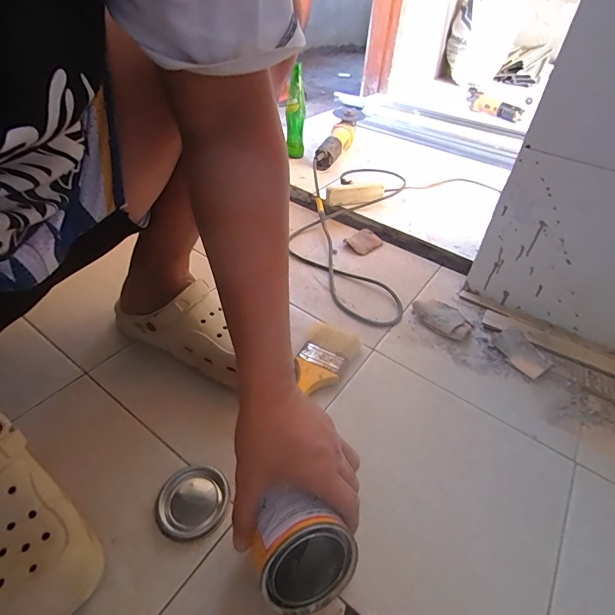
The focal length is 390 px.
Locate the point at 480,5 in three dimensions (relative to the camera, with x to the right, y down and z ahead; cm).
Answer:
(74.3, -129.5, 156.6)

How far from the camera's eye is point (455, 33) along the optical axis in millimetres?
1714

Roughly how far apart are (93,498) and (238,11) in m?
0.491

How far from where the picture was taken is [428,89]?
1.941 meters

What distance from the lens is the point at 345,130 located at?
110.5 centimetres

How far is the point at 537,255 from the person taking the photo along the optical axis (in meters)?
0.619

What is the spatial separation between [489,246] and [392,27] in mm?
1283

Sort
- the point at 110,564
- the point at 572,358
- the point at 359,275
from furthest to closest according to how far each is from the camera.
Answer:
the point at 359,275, the point at 572,358, the point at 110,564

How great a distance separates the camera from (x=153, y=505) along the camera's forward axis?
44.2 cm

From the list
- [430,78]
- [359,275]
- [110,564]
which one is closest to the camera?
[110,564]

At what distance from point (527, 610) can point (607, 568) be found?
0.107m

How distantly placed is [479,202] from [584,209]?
0.423 metres

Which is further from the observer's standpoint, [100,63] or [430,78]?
[430,78]

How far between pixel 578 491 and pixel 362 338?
334mm

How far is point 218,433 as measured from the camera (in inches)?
19.54

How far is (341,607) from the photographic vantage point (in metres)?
0.379

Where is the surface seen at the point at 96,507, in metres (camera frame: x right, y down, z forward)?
(-0.227, 0.215, 0.440)

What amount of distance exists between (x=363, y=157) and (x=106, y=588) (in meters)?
1.104

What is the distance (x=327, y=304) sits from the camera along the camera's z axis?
2.276 feet

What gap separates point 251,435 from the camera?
12.96 inches

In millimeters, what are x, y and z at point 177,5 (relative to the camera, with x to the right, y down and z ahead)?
(-77, -181, 224)

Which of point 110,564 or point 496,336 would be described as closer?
point 110,564

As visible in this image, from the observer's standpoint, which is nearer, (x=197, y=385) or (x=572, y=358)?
(x=197, y=385)
